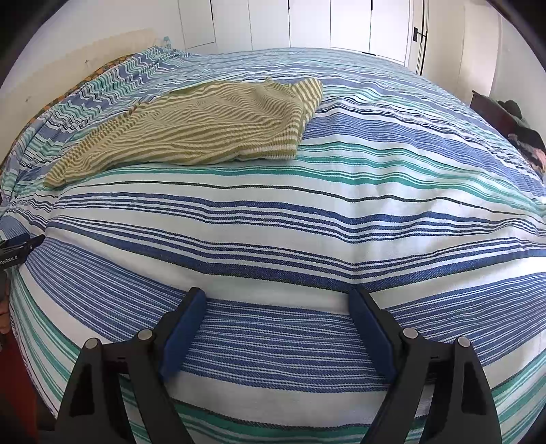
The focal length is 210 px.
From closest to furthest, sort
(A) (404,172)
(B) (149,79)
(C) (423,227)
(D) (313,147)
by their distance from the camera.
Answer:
1. (C) (423,227)
2. (A) (404,172)
3. (D) (313,147)
4. (B) (149,79)

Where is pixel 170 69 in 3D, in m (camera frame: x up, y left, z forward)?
(0.874, 0.560, 0.751)

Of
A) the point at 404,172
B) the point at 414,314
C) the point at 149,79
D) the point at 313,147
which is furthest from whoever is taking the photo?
the point at 149,79

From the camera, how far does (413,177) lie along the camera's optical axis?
0.14 meters

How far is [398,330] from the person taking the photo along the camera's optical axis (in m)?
0.06

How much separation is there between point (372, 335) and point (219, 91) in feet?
1.31

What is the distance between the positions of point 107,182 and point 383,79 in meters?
0.61

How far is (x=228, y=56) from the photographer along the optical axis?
2.836 feet

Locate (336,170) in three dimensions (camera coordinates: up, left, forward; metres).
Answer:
(0.045, -0.044, 0.140)

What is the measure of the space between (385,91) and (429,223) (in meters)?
0.34

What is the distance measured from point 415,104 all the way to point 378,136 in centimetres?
21.4

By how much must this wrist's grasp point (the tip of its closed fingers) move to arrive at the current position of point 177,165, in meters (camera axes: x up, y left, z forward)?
(0.096, 0.087, 0.033)

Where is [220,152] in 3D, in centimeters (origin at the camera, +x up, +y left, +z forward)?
(6.6, 4.5, 15.8)

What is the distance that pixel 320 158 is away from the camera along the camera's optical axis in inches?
5.88

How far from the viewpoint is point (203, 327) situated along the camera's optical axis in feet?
0.29

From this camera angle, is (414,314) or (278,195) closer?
(414,314)

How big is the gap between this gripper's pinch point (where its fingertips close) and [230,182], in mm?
78

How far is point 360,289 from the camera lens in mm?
91

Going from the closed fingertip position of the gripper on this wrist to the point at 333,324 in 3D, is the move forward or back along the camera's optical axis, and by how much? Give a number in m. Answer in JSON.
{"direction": "back", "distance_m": 0.040}

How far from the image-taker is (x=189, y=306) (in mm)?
83

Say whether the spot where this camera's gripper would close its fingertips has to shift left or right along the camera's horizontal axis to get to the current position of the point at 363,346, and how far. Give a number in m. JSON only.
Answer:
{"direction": "right", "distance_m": 0.038}

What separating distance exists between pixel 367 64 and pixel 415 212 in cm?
85.0

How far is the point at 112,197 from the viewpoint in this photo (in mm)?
138

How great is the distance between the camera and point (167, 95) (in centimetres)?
33.0

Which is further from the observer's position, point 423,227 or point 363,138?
point 363,138

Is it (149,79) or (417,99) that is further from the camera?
(149,79)

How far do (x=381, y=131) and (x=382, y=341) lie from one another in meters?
0.20
